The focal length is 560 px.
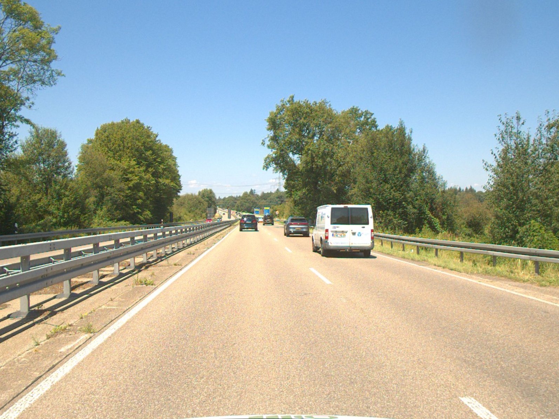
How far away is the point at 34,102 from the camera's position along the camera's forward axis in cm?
3984

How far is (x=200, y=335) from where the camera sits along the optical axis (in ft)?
24.1

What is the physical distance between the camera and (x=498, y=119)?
27.6m

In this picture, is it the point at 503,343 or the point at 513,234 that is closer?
the point at 503,343

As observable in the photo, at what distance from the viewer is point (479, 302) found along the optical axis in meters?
10.6

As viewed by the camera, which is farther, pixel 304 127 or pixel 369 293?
pixel 304 127

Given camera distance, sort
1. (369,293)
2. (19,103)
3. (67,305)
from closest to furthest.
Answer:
(67,305)
(369,293)
(19,103)

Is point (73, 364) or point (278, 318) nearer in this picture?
point (73, 364)

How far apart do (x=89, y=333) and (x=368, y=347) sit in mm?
3512

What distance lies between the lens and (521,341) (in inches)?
286

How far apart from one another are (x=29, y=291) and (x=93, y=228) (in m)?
49.8

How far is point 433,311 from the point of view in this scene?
31.2 feet

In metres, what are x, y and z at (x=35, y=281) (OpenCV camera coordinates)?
(-3.42, 0.97, 7.82)

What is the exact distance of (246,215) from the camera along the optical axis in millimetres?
58471

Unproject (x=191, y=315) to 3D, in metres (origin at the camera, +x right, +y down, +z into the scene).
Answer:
(-1.39, 1.59, 8.83)

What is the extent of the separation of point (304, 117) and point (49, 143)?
32.0 m

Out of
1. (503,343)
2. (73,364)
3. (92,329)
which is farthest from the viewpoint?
(92,329)

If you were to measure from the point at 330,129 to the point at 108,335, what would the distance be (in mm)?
69747

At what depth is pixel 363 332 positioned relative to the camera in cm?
767

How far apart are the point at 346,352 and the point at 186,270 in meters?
10.9

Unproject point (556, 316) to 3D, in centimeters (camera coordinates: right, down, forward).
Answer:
(445, 164, 921)

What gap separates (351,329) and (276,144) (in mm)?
67976

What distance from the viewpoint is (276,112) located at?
3089 inches
